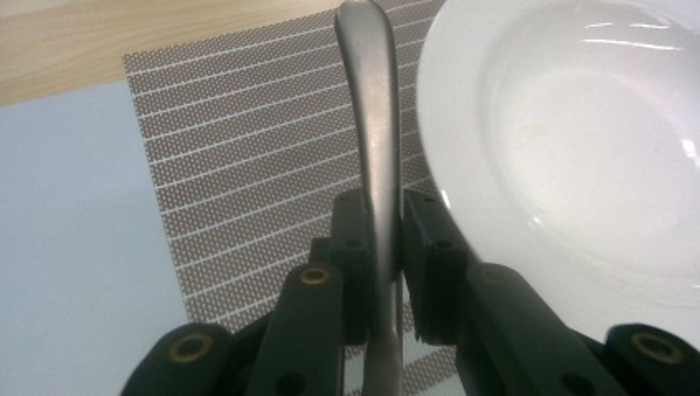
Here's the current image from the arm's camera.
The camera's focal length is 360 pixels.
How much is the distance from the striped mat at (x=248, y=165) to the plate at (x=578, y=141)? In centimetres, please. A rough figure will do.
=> 16
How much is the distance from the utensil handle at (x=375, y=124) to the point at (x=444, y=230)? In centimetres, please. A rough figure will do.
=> 4
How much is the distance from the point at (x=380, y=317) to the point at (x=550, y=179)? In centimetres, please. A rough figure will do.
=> 13
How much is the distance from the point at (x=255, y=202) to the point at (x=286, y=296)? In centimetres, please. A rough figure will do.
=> 10
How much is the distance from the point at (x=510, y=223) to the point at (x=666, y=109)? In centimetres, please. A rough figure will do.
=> 13
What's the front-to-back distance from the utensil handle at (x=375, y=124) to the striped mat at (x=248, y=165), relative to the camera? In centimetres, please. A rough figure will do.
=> 7
